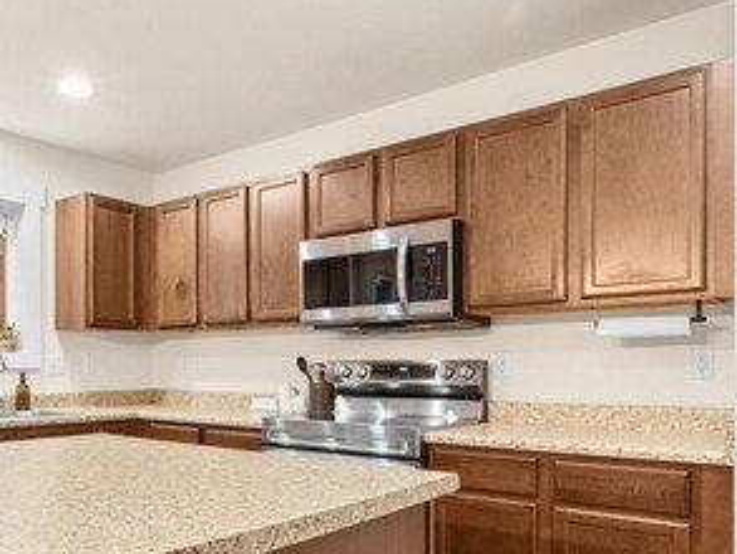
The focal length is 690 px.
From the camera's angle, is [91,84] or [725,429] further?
[91,84]

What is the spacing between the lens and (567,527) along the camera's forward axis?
2.45 metres

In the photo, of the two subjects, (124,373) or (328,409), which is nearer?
(328,409)

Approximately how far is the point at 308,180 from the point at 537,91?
1156 mm

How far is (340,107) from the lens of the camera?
3.94 meters

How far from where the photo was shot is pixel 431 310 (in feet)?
10.5

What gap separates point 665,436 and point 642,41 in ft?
5.32

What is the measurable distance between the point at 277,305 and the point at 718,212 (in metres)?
2.06

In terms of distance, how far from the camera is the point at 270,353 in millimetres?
4181

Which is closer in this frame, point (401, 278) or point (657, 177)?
point (657, 177)

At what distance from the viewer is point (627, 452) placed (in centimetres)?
238

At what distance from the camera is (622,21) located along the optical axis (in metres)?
3.19

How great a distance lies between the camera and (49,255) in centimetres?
406

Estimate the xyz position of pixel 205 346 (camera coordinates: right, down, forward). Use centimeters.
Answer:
(-112, 47, 452)

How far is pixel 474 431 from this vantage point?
283 centimetres

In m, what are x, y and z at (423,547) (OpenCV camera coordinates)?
(0.11, 0.58, 1.46)

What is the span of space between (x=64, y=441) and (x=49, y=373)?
93.4 inches

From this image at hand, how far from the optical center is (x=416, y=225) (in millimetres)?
3311

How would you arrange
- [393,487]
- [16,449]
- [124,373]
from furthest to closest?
[124,373]
[16,449]
[393,487]

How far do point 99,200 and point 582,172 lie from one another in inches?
107

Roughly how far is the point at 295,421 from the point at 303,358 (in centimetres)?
73

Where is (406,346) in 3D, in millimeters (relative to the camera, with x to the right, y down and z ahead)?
(167, 373, 3659)

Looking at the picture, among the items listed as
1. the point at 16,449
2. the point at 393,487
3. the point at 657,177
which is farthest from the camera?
the point at 657,177
